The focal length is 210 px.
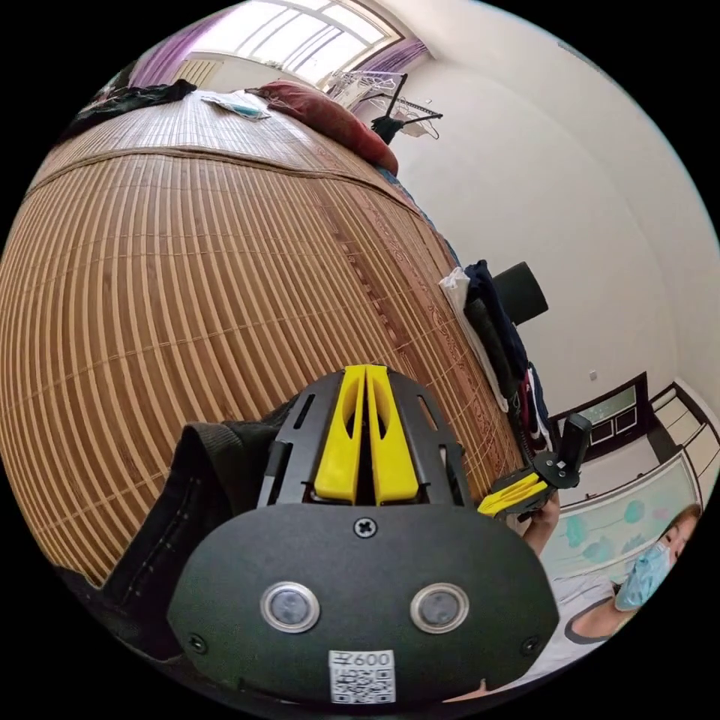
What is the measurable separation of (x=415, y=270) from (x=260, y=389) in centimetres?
33.1

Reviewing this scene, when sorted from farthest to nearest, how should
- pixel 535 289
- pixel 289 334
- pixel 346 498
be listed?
pixel 535 289, pixel 289 334, pixel 346 498

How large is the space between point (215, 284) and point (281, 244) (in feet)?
0.326

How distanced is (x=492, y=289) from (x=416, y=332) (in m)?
0.271

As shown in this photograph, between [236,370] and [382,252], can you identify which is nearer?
[236,370]

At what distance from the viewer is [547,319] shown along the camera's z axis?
191.2cm

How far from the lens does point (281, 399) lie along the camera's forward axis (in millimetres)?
157

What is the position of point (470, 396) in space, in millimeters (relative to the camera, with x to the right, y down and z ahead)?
(188, 52, 340)

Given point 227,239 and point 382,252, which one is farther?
point 382,252

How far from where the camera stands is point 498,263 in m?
2.125

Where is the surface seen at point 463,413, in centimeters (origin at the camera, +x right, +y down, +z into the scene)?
(16.3, 7.7, 31.8)

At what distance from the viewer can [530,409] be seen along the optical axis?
0.539m

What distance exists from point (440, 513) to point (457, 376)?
1.025 feet

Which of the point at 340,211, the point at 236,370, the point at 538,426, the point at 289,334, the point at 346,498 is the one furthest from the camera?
the point at 538,426

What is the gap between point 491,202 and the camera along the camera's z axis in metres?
1.823

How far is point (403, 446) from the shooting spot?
0.076m

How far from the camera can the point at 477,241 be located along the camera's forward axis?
2175mm

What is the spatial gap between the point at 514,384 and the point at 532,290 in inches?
82.47

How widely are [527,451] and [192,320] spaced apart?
85.7 centimetres

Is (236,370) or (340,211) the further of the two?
(340,211)

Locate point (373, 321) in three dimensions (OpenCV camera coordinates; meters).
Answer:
(0.013, -0.058, 0.270)

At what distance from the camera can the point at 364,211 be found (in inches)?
12.58

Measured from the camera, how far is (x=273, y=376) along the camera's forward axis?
0.157 metres
